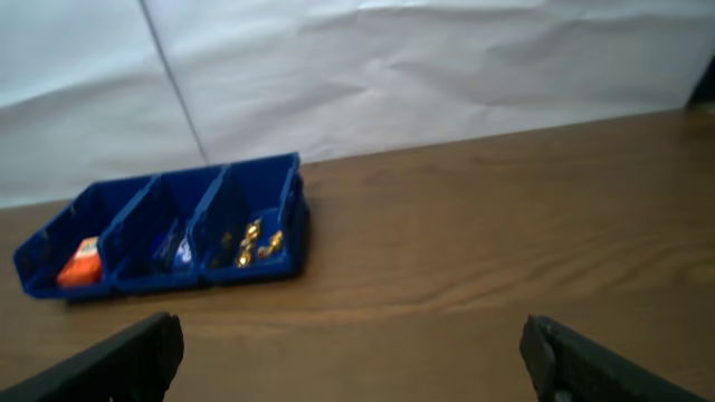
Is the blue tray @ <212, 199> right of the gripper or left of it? Left
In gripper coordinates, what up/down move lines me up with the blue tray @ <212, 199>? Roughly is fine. Down 11 centimetres
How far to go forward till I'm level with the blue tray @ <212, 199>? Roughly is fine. 29 centimetres
